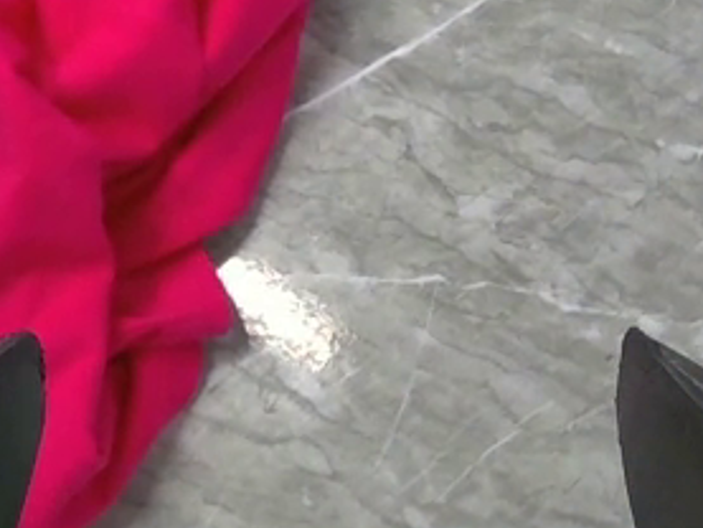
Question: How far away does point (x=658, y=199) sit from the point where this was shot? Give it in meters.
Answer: That's 0.351 m.

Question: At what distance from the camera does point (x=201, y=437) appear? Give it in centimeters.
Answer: 33.6 cm.

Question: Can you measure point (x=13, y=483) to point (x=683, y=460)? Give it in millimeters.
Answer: roughly 89 mm

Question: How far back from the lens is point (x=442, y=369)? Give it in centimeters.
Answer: Its depth is about 33.7 cm.

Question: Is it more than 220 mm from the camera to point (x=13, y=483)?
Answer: no

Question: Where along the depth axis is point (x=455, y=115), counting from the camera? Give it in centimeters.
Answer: Depth: 36.7 cm.

